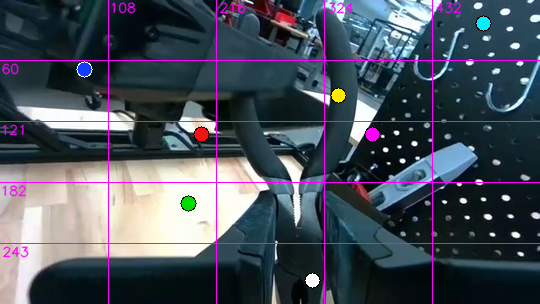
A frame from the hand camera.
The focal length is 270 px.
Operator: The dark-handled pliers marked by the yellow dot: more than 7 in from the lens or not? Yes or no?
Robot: no
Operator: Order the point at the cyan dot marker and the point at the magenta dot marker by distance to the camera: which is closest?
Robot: point at the cyan dot marker
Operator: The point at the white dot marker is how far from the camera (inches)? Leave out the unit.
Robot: 3.8
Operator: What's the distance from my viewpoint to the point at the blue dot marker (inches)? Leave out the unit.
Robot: 3.8
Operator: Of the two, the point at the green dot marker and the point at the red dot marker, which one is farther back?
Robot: point at the red dot marker
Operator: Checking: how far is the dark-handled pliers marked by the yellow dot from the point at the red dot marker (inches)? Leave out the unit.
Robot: 21.7
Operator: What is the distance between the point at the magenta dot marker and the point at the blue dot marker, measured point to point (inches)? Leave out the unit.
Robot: 13.4
